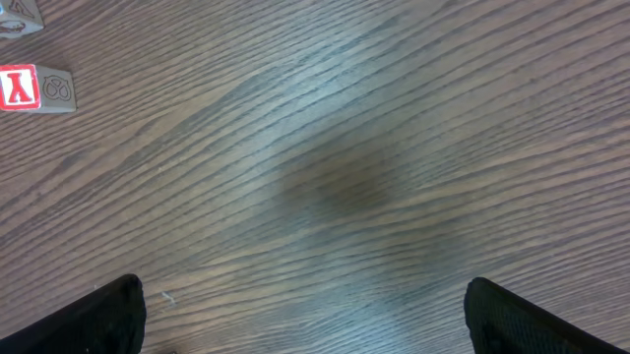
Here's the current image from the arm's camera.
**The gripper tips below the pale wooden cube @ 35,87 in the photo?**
yes

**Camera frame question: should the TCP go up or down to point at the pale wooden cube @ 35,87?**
up

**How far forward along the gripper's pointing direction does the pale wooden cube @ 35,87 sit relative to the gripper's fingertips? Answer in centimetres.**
14.7

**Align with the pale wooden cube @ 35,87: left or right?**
left

